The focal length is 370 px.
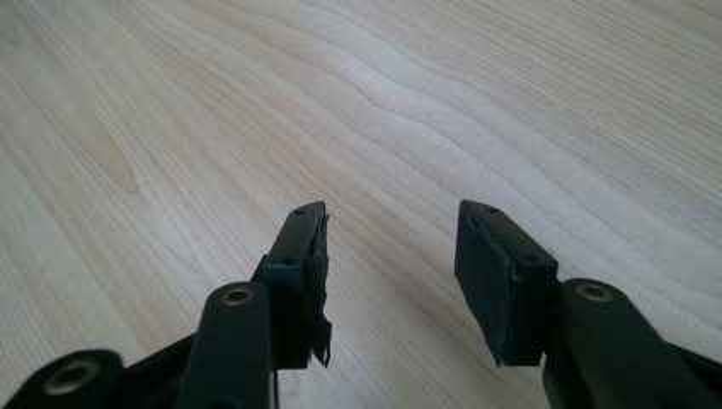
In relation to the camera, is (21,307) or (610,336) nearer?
(610,336)

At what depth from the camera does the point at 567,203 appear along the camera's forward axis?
0.467 ft

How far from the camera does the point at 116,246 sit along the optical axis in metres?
0.17

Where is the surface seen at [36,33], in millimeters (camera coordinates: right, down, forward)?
(-196, -103, 223)

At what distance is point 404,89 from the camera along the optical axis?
168 millimetres

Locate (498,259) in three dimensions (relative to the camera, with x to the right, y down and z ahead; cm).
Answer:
(2.8, 1.1, 7.5)

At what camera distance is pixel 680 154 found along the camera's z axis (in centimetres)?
14.0

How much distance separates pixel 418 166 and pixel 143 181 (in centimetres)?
13.0

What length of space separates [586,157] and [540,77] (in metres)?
0.04

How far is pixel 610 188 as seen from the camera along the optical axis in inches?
5.56

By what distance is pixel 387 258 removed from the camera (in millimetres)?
147

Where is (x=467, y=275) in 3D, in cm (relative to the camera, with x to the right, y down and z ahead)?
(2.7, 1.8, 9.3)

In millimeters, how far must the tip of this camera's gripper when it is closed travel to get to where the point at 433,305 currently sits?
45

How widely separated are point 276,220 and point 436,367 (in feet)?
0.28

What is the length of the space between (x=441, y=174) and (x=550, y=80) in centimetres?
6.3

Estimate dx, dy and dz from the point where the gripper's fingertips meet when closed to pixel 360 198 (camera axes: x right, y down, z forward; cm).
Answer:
(-0.9, -0.9, 4.4)

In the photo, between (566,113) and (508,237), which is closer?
(508,237)

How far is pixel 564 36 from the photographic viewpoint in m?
0.16

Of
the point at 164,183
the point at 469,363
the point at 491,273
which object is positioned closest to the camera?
the point at 491,273

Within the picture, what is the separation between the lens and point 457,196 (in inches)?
5.90

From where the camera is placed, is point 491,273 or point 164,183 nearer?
point 491,273

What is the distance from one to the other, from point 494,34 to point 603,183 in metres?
0.08

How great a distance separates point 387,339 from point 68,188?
0.17 m

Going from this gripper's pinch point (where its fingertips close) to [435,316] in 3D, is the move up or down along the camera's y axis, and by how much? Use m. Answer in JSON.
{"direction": "down", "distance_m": 0.035}

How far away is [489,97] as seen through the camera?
0.16 meters

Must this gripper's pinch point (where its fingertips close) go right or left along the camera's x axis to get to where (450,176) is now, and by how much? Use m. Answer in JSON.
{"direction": "right", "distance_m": 0.028}

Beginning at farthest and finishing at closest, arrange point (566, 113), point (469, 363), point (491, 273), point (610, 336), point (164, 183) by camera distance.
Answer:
point (164, 183)
point (566, 113)
point (469, 363)
point (491, 273)
point (610, 336)
